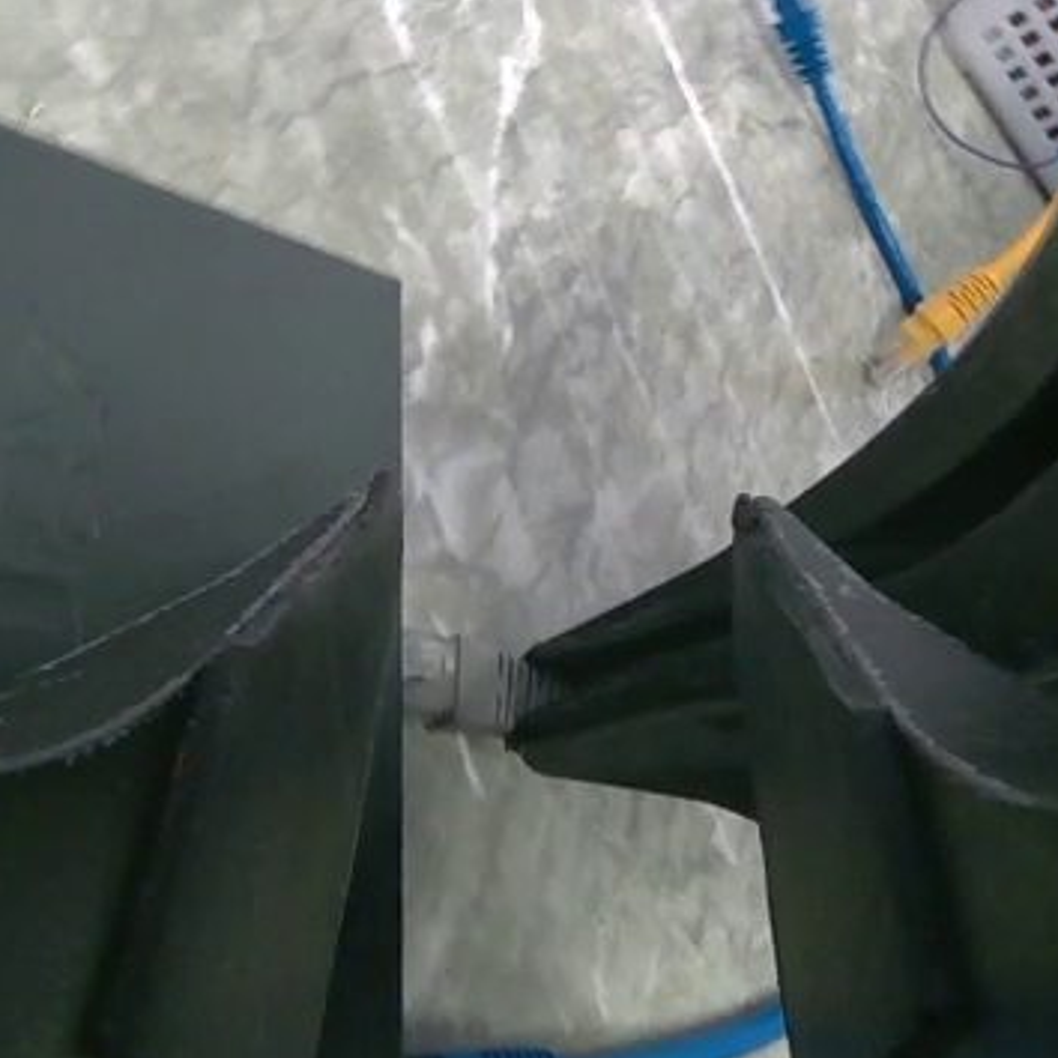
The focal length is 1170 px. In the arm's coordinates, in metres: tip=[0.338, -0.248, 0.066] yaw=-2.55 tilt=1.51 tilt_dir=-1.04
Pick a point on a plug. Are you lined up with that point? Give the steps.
Plug: at (458, 685)
Where the gripper would land if lowered straight down: (329, 634)
Error right in the image ~ 0.015 m
Error up in the image ~ -0.009 m
Image right, in the arm's axes = (cos(yaw), sin(yaw)) = (cos(-2.55), sin(-2.55)) = (-0.830, -0.558)
Image up, in the arm's axes = (-sin(yaw), cos(yaw)) = (0.558, -0.830)
Move = error right * image right + error up * image up = 0.015 * (-0.830, -0.558) + (-0.009) * (0.558, -0.830) = (-0.017, -0.001) m
Target = tip + move = (0.338, -0.248) + (-0.017, -0.001) = (0.321, -0.249) m
Distance to move = sqrt((-0.017)**2 + (-0.001)**2) = 0.017 m
Lined up (within 0.02 m)? 0.017 < 0.02, so yes
